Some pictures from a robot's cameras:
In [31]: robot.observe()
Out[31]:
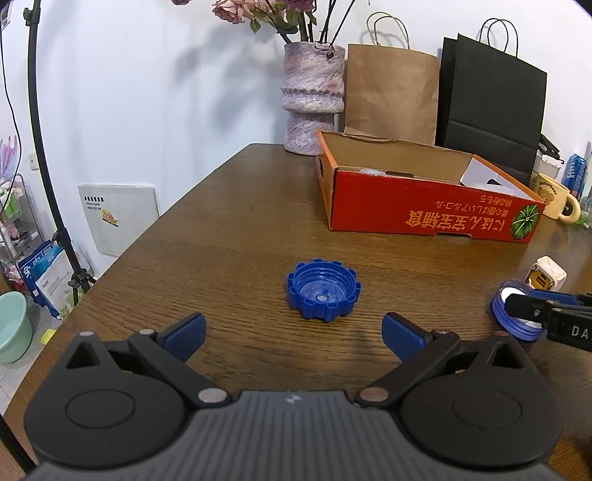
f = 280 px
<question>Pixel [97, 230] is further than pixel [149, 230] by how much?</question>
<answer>65.0 cm</answer>
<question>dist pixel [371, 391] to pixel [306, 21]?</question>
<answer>68.4 cm</answer>
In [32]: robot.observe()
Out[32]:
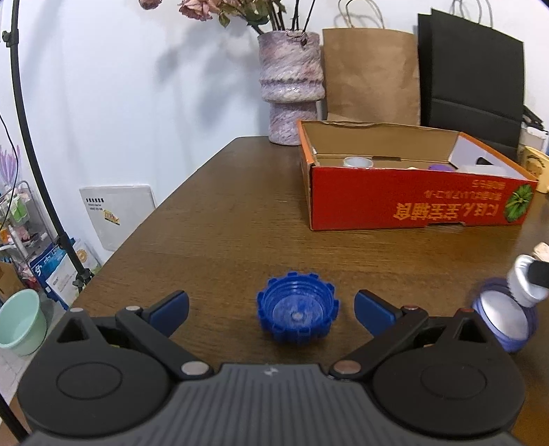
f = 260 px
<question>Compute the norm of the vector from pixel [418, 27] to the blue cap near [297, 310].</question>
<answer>60.9 cm</answer>
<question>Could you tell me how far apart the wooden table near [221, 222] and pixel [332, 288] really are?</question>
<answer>16.2 cm</answer>
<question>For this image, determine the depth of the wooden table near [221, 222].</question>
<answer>29.0 cm</answer>
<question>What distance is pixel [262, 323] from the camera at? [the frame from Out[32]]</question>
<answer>15.5 cm</answer>
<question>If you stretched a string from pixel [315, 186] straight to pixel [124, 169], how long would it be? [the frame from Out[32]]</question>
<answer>79.8 cm</answer>
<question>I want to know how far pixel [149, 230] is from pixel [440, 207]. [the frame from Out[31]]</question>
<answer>33.5 cm</answer>
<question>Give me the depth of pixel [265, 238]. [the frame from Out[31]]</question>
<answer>28.4 cm</answer>
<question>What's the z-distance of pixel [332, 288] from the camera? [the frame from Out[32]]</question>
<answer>17.0 cm</answer>
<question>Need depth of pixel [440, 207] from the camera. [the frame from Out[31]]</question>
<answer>27.9 cm</answer>
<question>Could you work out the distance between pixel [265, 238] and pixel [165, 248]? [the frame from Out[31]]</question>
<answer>10.6 cm</answer>
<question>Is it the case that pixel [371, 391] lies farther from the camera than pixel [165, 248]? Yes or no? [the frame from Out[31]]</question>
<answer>no</answer>
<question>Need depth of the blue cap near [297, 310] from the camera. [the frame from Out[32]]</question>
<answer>16.8 cm</answer>
